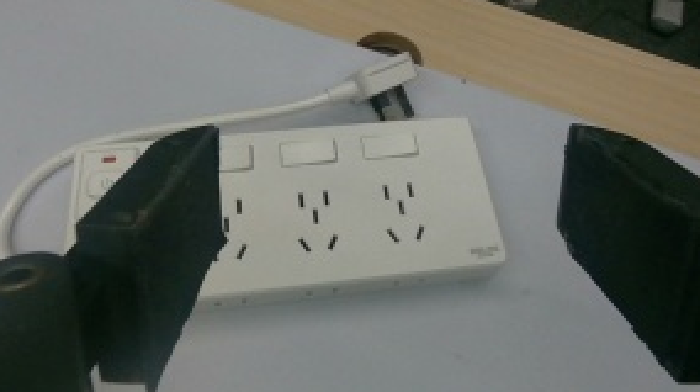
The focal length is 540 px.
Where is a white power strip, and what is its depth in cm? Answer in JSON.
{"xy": [358, 208], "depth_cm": 27.1}
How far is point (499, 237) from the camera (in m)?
0.269
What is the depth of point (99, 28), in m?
0.348
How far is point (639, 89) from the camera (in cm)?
38.3
